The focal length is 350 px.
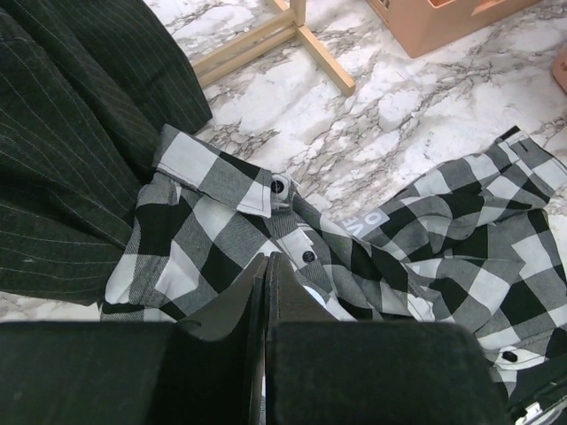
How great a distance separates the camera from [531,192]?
1.371ft

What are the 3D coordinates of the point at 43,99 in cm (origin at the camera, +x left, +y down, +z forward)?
(12.8, -6.2, 18.1)

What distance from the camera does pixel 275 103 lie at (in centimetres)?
49.2

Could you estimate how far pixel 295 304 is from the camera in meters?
0.089

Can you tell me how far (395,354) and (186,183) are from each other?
27.1cm

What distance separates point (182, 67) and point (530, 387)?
56.0 cm

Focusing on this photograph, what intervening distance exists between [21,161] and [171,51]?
0.344 metres

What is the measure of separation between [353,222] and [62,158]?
27.6cm

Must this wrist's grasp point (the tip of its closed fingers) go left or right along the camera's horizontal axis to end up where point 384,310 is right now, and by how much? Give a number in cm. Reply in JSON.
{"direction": "right", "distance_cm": 10.3}

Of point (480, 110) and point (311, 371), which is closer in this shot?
point (311, 371)

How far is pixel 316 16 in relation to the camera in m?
0.537

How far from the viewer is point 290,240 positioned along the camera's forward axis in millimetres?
350

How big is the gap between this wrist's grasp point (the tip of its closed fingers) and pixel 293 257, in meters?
0.198

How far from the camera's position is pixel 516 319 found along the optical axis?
369mm

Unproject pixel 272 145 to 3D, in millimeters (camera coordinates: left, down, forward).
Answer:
(20, -97, 473)

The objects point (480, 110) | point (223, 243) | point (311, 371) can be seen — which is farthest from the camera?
point (480, 110)

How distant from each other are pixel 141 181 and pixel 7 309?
290 mm

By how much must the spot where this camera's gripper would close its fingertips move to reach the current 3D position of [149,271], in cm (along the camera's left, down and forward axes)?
(8.6, 1.8, 8.5)

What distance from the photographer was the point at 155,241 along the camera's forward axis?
0.237 meters

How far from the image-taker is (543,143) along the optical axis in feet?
1.520

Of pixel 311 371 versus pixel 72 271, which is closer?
pixel 311 371

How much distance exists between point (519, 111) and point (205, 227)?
46.1cm

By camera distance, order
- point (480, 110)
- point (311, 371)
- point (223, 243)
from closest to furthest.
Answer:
point (311, 371)
point (223, 243)
point (480, 110)

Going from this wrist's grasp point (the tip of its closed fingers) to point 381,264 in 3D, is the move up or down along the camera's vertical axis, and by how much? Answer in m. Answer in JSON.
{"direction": "down", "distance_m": 0.027}

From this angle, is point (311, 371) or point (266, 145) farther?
point (266, 145)

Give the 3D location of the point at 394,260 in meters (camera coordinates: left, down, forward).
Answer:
(-0.104, 0.042, 0.336)

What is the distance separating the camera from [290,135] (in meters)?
0.477
